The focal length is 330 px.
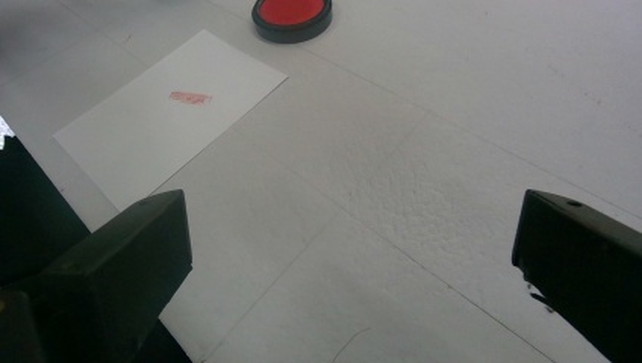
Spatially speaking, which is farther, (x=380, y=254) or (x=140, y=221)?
(x=380, y=254)

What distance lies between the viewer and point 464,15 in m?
0.27

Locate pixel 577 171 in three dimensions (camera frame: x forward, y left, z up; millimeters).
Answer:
(187, -148, 5)

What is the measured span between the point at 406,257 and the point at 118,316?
13.8cm

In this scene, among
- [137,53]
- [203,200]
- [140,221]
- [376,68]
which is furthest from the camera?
[137,53]

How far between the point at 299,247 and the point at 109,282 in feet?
0.41

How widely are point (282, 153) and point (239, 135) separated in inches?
1.38

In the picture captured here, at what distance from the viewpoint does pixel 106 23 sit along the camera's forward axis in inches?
12.32

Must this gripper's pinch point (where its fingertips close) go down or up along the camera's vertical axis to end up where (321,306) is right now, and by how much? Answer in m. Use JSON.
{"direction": "down", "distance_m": 0.056}

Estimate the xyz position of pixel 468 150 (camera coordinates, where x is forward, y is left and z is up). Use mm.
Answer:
(202, -91, 19)

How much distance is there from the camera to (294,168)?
20.7cm

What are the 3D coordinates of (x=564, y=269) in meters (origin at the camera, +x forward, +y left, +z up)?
(0.073, -0.054, -0.020)

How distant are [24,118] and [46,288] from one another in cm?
28.0

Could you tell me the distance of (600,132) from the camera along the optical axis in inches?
7.83

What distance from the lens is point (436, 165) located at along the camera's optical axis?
0.20 metres

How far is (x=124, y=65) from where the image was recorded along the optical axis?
0.28m

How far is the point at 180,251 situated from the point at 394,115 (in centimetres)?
17.1

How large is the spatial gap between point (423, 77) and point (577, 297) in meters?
0.20

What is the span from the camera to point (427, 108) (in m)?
0.22

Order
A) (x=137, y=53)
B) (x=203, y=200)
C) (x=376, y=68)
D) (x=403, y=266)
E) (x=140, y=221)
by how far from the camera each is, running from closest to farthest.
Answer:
1. (x=140, y=221)
2. (x=403, y=266)
3. (x=203, y=200)
4. (x=376, y=68)
5. (x=137, y=53)

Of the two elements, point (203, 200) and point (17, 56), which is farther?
point (17, 56)

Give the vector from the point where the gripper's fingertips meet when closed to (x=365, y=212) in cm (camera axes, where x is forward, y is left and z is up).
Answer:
(7.5, -1.7, -1.1)

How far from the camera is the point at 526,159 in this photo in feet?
0.64

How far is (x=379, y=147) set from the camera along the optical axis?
209 millimetres

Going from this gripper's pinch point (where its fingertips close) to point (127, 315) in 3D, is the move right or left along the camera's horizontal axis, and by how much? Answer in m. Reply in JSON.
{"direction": "left", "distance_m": 0.048}

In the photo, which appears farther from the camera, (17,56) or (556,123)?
(17,56)

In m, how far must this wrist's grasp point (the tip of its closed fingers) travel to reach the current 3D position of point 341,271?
0.07
